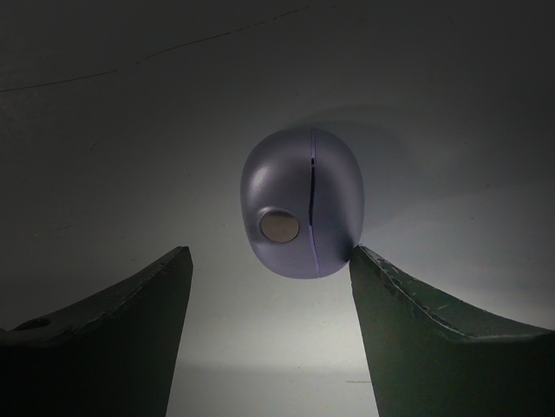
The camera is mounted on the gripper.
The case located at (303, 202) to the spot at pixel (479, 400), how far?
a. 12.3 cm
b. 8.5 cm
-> b
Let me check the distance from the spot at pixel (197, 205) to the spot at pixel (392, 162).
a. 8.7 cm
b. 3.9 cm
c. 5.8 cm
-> a
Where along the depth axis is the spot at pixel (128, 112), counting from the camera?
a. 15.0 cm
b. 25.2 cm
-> a
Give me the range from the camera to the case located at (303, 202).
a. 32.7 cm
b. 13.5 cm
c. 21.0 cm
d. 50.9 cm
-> b
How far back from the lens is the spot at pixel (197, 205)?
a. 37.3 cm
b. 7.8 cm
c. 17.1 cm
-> c
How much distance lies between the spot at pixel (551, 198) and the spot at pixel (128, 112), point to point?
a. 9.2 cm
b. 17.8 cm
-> b
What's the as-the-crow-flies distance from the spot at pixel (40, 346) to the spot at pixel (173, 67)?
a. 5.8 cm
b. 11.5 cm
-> b
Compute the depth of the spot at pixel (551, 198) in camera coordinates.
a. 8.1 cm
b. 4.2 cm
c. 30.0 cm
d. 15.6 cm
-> d
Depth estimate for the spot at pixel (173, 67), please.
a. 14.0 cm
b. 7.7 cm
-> a
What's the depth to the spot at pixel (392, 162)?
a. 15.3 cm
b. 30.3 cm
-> a
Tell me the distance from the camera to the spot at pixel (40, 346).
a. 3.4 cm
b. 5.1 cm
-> b
